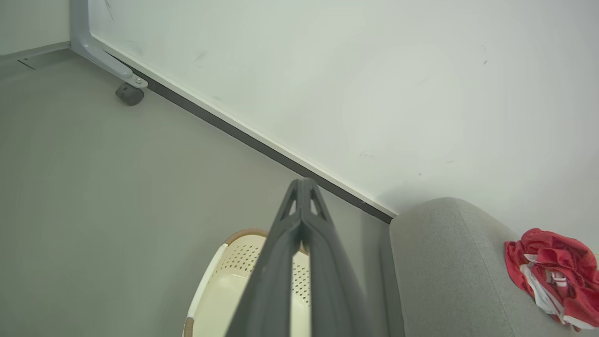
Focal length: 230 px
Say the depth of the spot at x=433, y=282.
Roughly 0.527m from the viewpoint.
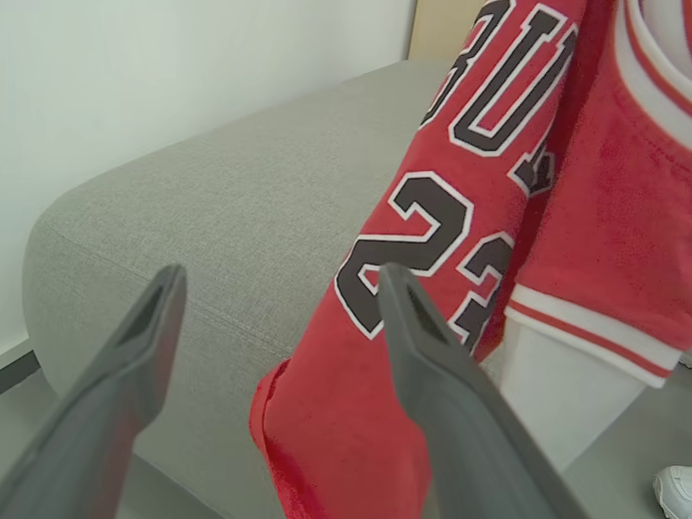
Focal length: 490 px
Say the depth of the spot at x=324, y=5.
Roughly 1.068m from the viewpoint.
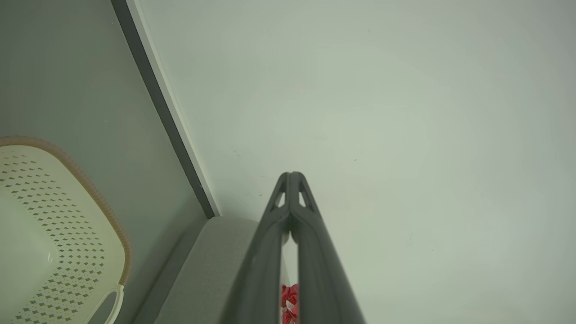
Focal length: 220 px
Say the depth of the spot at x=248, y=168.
Roughly 0.705m from the viewpoint.
